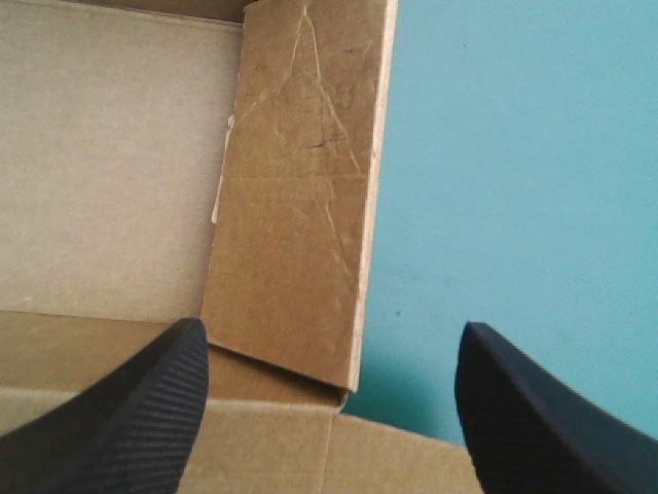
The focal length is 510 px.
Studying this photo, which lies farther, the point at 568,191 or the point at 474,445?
the point at 568,191

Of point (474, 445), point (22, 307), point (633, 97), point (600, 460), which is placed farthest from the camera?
point (633, 97)

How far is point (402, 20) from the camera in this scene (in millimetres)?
324

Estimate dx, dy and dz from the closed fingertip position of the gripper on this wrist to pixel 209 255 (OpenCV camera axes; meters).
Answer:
(-0.069, -0.014, 0.168)

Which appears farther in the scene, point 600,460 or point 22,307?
point 22,307

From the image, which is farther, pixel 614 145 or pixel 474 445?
pixel 614 145

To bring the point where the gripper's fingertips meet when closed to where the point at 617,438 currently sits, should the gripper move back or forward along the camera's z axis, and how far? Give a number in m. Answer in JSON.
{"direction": "back", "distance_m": 0.048}

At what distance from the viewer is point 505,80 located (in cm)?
32.9

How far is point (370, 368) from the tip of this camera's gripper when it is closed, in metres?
0.194

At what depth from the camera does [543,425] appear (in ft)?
0.261

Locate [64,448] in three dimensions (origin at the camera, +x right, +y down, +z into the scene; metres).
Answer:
(-0.035, 0.030, 0.068)

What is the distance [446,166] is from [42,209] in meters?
0.235

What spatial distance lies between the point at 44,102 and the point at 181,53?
0.079 meters

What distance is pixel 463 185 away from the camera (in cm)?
32.1

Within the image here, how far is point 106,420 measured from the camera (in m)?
0.076

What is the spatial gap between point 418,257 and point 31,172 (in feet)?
0.739

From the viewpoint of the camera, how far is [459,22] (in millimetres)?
328

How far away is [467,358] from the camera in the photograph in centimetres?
11.4

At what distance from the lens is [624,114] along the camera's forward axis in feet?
1.107

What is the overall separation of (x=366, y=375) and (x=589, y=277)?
15.6 cm

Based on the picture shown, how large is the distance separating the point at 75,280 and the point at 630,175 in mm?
344

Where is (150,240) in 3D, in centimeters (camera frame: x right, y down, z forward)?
(-9.9, 1.0, 28.4)

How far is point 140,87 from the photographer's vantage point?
11.44 inches

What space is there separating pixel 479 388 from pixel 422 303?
20.9 centimetres

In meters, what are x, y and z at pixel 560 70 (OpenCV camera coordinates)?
(0.152, -0.100, 0.334)

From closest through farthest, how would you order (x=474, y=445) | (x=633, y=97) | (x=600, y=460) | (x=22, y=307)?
(x=600, y=460) < (x=474, y=445) < (x=22, y=307) < (x=633, y=97)

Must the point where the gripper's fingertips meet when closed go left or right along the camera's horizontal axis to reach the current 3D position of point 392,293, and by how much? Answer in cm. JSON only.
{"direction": "right", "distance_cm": 3.8}
